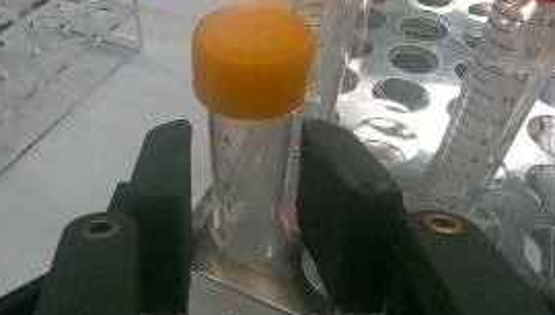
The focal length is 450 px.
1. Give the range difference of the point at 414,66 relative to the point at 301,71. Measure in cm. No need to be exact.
~10 cm
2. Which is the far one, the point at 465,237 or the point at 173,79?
The point at 173,79
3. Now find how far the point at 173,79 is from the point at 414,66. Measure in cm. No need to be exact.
~15 cm
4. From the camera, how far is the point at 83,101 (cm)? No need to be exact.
~25 cm
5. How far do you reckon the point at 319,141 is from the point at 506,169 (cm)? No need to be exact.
~7 cm
